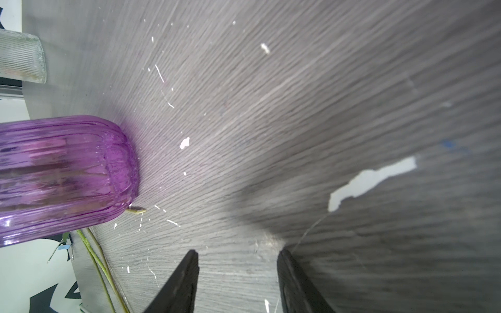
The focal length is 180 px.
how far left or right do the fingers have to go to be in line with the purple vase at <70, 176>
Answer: Approximately 0.138 meters to the left.
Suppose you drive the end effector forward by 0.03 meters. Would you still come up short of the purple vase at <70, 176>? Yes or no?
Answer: yes
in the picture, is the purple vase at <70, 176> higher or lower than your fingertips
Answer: In the picture, the purple vase at <70, 176> appears higher than the fingertips.
